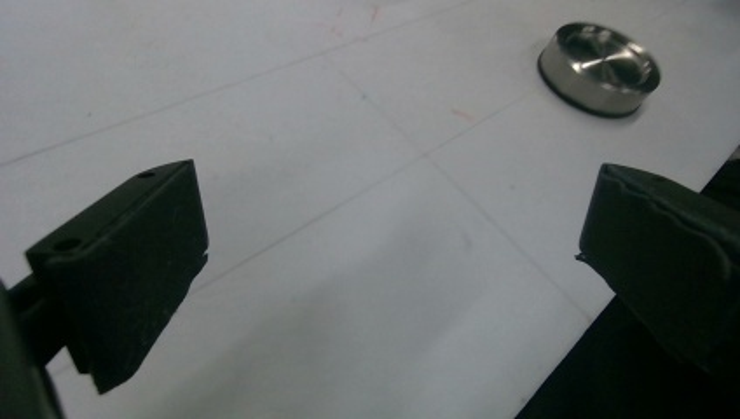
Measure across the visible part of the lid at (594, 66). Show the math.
Actual size ≈ 6.7 cm
Edges: (551, 42), (646, 96)
Size in the image = √((646 - 551)² + (96 - 42)²) = 109 px
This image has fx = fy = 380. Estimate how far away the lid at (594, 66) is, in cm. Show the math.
Distance = focal length · actual size / size in the image = 380 · 6.7 / 109 = 23.4 cm
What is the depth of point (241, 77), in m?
0.203
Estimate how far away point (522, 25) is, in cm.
28.2
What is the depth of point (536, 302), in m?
0.162
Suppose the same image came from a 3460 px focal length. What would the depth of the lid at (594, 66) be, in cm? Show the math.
Distance = focal length · actual size / size in the image = 3460 · 6.7 / 109 = 212.7 cm
